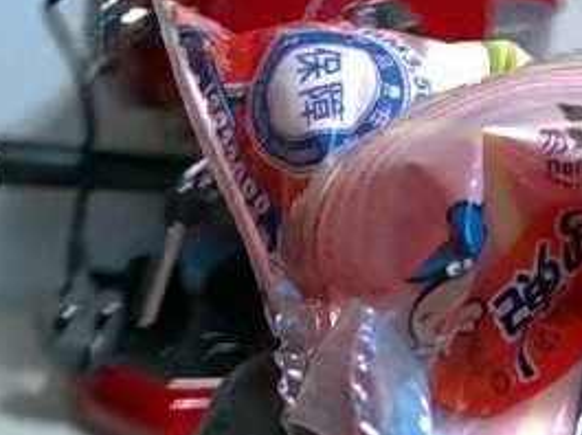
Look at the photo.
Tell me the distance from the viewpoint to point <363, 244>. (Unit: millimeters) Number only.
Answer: 72
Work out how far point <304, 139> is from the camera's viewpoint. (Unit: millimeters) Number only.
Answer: 85
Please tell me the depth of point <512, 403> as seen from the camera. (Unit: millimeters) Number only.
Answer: 74
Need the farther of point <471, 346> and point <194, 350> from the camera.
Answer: point <194, 350>
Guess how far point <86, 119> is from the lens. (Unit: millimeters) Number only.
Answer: 525
